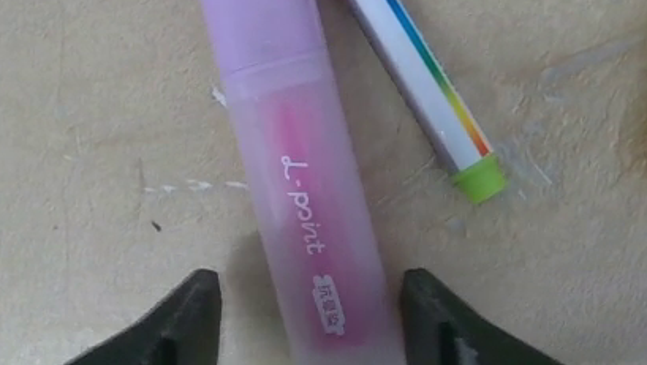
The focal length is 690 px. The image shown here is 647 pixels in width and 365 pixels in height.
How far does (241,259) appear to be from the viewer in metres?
0.16

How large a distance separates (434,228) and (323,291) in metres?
0.03

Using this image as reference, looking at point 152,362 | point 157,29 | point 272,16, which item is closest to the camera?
point 152,362

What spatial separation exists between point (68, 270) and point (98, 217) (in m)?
0.01

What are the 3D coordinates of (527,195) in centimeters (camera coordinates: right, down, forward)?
(4.4, 0.3, 15.0)

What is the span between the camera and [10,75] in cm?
16.4

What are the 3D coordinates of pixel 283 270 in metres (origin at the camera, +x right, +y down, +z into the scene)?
(-0.008, 0.018, 0.138)

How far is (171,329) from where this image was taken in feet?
0.35

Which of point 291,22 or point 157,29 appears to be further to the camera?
point 157,29

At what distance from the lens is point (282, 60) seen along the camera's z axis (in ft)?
0.44

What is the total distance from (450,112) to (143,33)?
73 millimetres

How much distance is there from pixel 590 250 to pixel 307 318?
0.06 meters

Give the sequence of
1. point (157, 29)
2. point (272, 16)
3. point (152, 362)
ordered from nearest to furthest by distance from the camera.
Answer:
point (152, 362) → point (272, 16) → point (157, 29)

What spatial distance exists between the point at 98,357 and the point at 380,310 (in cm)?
6.2

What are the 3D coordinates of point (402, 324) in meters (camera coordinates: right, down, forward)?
(0.017, 0.031, 0.148)

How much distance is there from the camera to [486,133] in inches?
5.91

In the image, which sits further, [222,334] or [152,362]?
[222,334]

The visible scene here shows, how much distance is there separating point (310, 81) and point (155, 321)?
0.178 feet

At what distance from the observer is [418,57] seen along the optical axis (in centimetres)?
14.4

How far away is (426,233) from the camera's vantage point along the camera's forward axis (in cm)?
15.3

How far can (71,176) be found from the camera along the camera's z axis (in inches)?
6.42

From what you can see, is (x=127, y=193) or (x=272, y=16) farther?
(x=127, y=193)

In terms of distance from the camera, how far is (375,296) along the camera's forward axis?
0.14m
